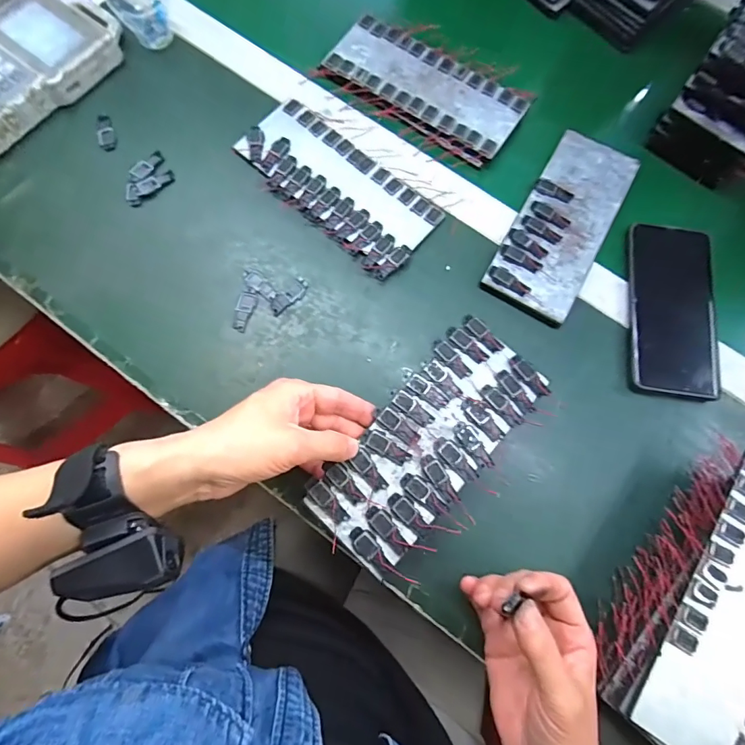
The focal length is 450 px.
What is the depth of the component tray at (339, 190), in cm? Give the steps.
Endpoints: (251, 126), (409, 259)
True size ≈ 19.8 cm
Apparent size = √((409 − 251)² + (259 − 126)²) = 207 px
Distance from the camera = focal length × true size ÷ apparent size = 450 × 19.8 ÷ 207 = 43.0 cm
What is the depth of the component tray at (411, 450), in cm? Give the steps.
Endpoints: (520, 355), (349, 550)
True size ≈ 19.9 cm
Apparent size = √((520 − 349)² + (550 − 355)²) = 259 px
Distance from the camera = focal length × true size ÷ apparent size = 450 × 19.9 ÷ 259 = 34.6 cm
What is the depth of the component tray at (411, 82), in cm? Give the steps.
Endpoints: (337, 42), (508, 138)
True size ≈ 19.9 cm
Apparent size = √((508 − 337)² + (138 − 42)²) = 196 px
Distance from the camera = focal length × true size ÷ apparent size = 450 × 19.9 ÷ 196 = 45.7 cm
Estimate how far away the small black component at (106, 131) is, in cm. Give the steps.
Endpoints: (99, 114), (111, 151)
True size ≈ 3.7 cm
Apparent size = √((111 − 99)² + (151 − 114)²) = 39 px
Distance from the camera = focal length × true size ÷ apparent size = 450 × 3.7 ÷ 39 = 42.7 cm
